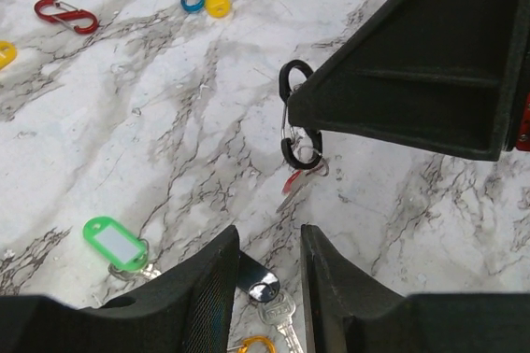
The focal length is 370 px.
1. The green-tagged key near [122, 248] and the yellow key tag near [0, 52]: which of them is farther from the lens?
The yellow key tag.
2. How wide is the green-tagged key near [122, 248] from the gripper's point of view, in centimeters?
2.3cm.
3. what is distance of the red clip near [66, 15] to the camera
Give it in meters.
0.304m.
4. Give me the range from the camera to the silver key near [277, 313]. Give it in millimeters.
252mm.
